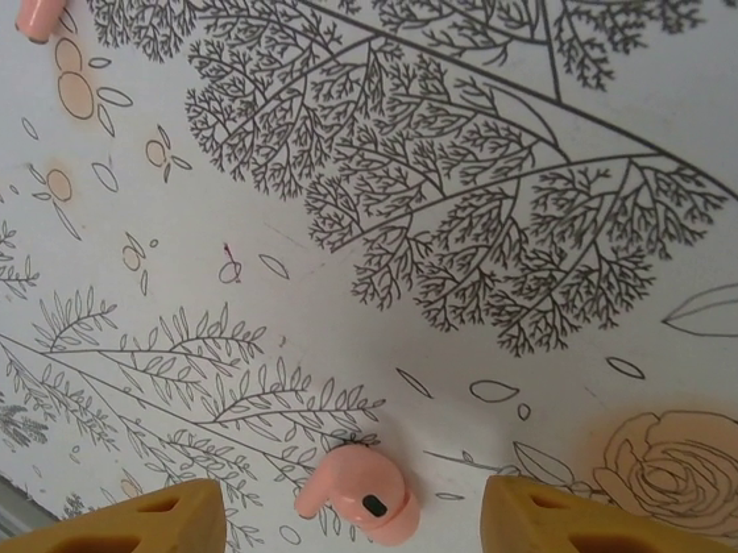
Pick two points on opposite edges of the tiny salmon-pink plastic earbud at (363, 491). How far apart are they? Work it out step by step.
Actual span ≈ 2.4 cm
Edge pixels: (313, 474), (417, 510)
Span in the image = √((417 − 313)² + (510 − 474)²) = 110 px
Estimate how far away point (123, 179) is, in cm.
11.7
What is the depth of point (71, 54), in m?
0.110
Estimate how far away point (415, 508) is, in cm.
10.8
